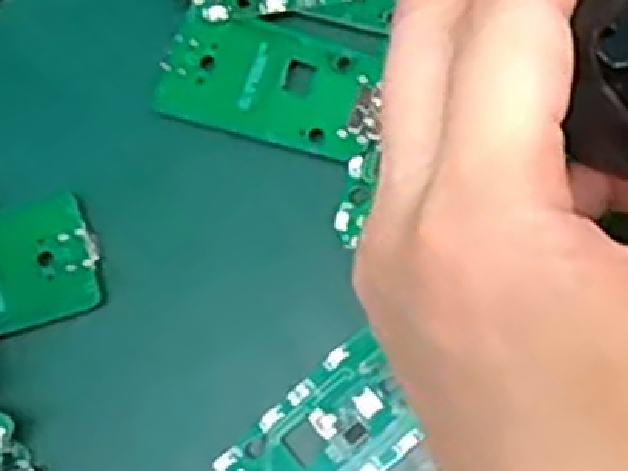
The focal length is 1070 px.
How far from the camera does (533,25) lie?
0.528 feet

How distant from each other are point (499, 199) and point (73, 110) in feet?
0.576

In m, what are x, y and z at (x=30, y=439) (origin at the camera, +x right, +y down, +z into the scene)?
(-0.070, 0.051, 0.287)

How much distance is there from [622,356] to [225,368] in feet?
0.485

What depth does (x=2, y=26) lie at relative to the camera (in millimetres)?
312

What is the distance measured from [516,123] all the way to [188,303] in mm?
147

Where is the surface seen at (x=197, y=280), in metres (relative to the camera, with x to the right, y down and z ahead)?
(-0.029, 0.012, 0.287)

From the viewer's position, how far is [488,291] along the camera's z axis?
15.3 cm

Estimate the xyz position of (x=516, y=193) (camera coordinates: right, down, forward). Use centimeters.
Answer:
(3.0, -0.6, 15.4)

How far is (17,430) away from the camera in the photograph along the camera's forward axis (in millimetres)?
286

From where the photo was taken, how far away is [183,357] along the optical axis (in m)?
0.284

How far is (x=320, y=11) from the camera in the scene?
0.949 feet

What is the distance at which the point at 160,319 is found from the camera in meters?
0.288

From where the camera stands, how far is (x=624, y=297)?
0.501 feet

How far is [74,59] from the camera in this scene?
1.004ft

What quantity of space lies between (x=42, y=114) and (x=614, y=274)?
0.635 ft

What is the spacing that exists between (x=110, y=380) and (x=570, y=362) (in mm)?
162
